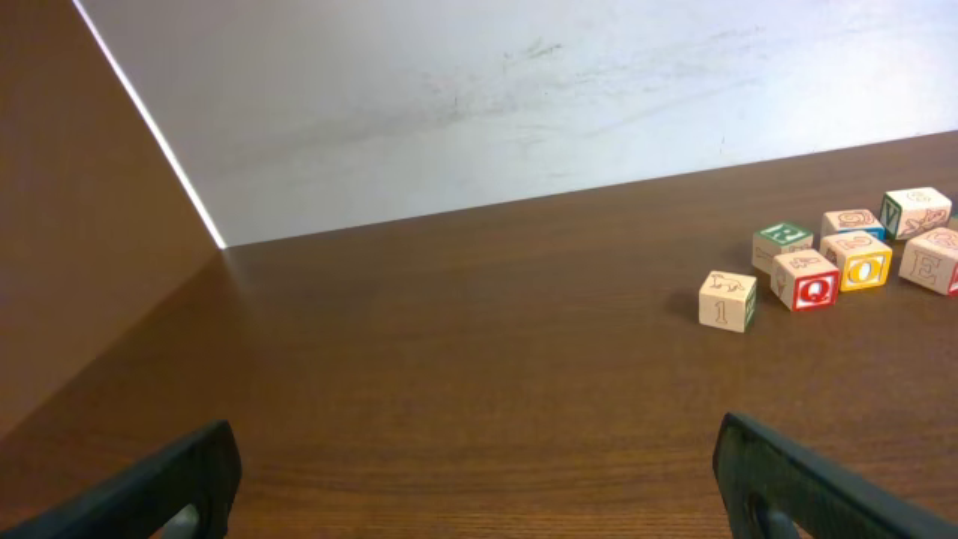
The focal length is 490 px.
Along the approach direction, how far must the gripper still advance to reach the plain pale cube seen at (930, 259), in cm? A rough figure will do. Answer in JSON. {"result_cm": 22}
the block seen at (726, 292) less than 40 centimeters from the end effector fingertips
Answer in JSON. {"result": true}
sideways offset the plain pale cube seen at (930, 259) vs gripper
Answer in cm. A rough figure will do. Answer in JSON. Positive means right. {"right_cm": 30}
